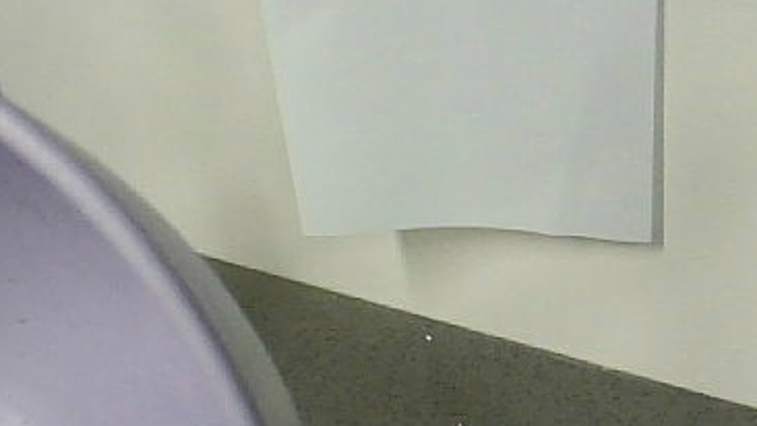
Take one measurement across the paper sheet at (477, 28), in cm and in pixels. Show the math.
Physical span ≈ 20.7 cm
Endpoints: (267, 28), (656, 28)
Span in pixels = 656 - 267 = 389 px
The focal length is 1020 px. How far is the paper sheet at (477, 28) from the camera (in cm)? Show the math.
Depth = focal length · physical span / span in pixels = 1020 · 20.7 / 389 = 54.3 cm
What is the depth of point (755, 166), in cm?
51.8
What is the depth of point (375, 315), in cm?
75.6
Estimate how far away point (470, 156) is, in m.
0.593
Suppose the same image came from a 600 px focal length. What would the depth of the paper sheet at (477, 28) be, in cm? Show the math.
Depth = focal length · physical span / span in pixels = 600 · 20.7 / 389 = 31.9 cm
